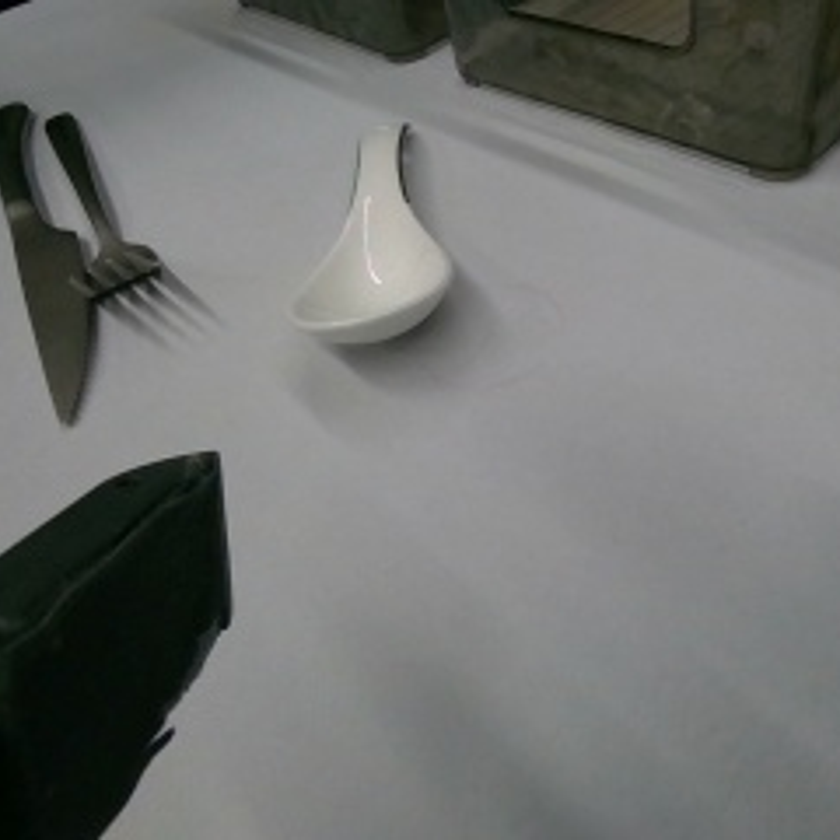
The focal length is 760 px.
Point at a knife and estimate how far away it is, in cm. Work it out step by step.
Position in the image: (47, 246)
Endpoints: (17, 268), (82, 252)
Apparent size = √((82 − 17)² + (268 − 252)²) = 67 px
Actual size ≈ 2.3 cm
Distance from the camera = focal length × actual size ÷ apparent size = 760 × 2.3 ÷ 67 = 26.1 cm
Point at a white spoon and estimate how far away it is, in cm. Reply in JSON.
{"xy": [383, 274], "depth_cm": 21.0}
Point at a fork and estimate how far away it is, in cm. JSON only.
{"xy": [124, 264], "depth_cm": 24.3}
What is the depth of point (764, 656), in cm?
13.0
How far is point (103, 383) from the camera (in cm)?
21.0
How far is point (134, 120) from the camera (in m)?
0.319
